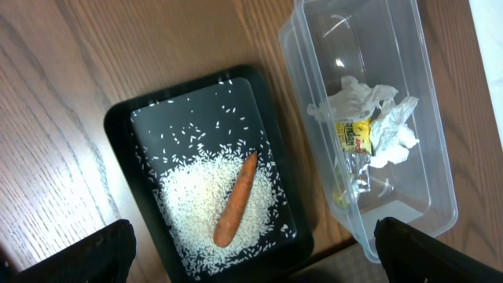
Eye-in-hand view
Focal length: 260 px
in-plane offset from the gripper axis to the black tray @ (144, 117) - Left: 136 mm, down: 40 mm.
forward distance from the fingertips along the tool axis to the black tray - 227 mm.
